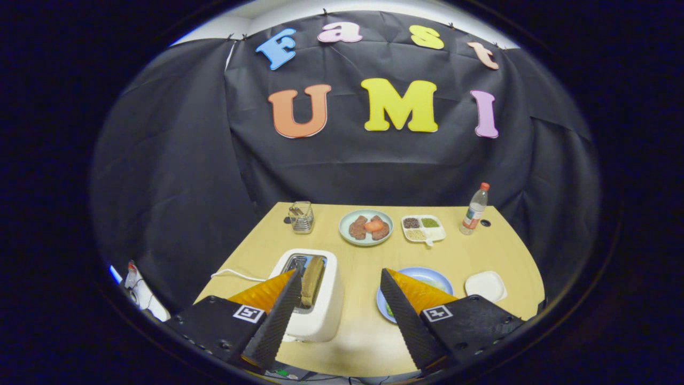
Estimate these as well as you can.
Query: From the camera, how far is the bottle at [474, 209]?
Result: 487 mm
Query: I'd like the distance from the camera to the white divided tray at [435, 233].
Result: 560 mm
Query: How far into the scene is the white toaster at [315, 315], counting from the camera?
Result: 189 mm
